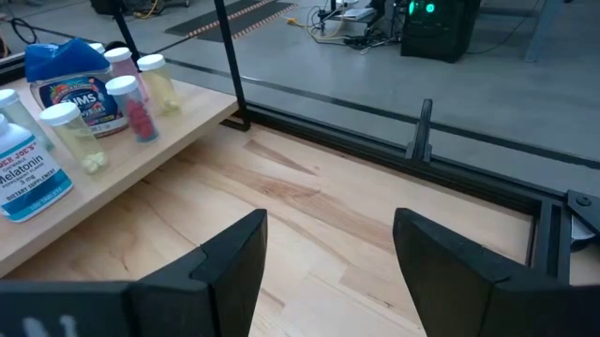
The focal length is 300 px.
the surface at column 54, row 214 range from camera = 247 millimeters
depth of the surface at column 353, row 297 = 223 millimeters
true distance the surface at column 67, row 227 to the surface at column 314, row 285 = 204 millimeters
farther from lens, the surface at column 67, row 227 or the surface at column 252, row 236 = The surface at column 67, row 227
the surface at column 314, row 285/the surface at column 41, row 256 closer to camera = The surface at column 314, row 285
